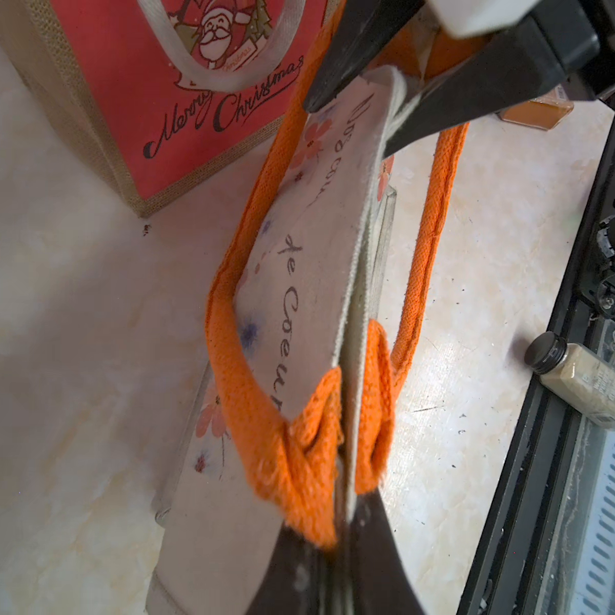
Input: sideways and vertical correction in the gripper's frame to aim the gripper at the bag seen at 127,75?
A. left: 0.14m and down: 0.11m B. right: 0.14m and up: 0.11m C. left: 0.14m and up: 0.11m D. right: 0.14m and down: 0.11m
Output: C.
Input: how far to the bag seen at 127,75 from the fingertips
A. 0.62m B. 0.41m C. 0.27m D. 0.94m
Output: C.
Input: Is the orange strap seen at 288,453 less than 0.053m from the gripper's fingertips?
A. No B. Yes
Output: B.
